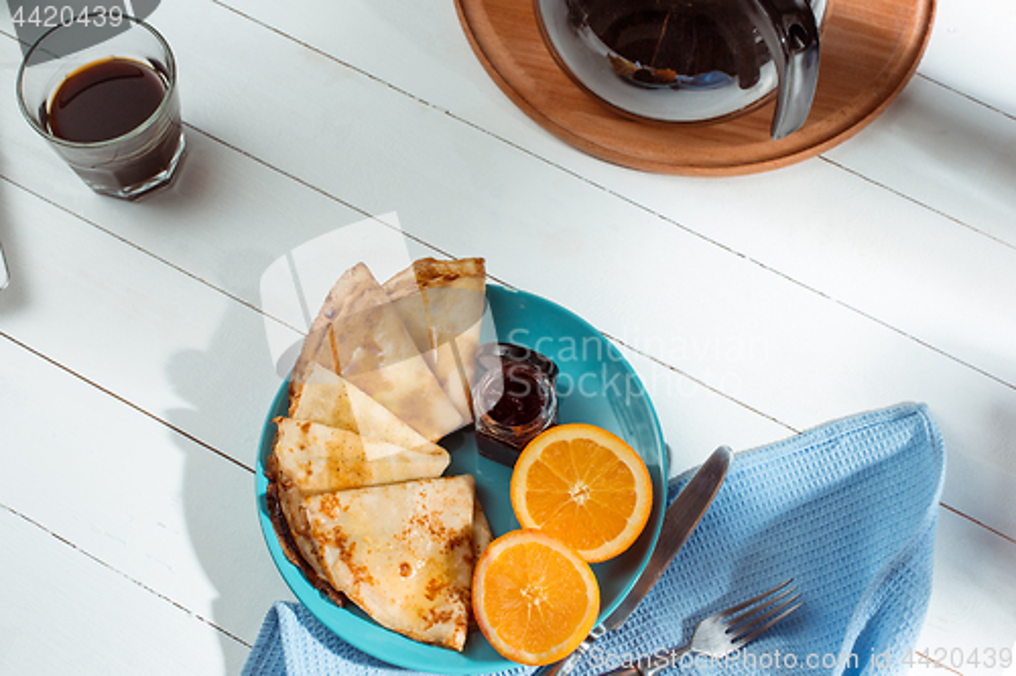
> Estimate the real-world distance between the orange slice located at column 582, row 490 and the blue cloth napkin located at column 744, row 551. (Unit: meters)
0.102 meters
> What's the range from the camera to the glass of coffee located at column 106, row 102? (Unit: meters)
0.625 meters
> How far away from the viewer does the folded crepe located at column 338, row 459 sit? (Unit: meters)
0.566 meters
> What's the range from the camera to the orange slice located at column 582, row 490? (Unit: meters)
0.553 meters
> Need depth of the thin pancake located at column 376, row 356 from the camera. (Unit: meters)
0.585 meters
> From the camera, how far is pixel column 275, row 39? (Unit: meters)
0.692 meters
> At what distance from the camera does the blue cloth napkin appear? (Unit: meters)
0.589 meters
